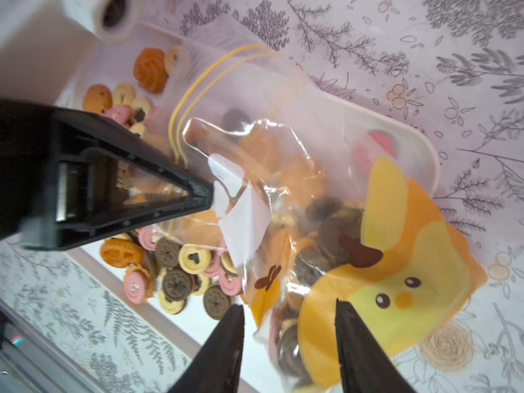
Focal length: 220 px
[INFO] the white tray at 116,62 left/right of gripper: left
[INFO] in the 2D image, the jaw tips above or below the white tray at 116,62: below
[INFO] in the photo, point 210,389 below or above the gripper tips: below
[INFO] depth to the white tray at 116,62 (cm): 25.2
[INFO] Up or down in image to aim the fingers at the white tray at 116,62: up
